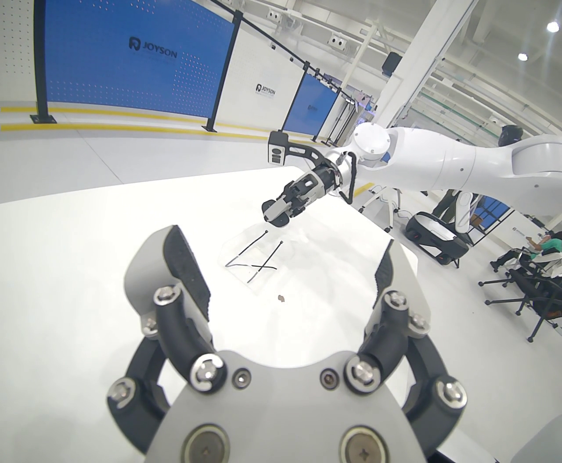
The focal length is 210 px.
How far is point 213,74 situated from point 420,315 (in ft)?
8.50

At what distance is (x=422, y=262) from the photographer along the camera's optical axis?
7.516 ft

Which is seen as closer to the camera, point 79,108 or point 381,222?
point 79,108

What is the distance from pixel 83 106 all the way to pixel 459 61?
20.415 feet

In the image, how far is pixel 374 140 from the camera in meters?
0.38

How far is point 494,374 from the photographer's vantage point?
139.3 cm

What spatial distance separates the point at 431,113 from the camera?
15.073 feet

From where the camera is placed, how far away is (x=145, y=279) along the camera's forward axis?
77 mm

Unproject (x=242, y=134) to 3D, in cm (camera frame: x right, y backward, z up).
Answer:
(-57.0, -273.6, 128.1)

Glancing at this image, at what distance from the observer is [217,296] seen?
0.30 meters

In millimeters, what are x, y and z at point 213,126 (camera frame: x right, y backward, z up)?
(-827, -2361, 1197)

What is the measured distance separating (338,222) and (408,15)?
5.66 metres

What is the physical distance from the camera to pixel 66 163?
1.13m

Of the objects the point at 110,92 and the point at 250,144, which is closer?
the point at 110,92

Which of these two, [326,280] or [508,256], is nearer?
[326,280]

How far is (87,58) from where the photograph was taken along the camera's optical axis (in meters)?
1.29

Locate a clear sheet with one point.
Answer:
[287, 257]

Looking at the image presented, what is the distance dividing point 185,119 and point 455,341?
3139mm
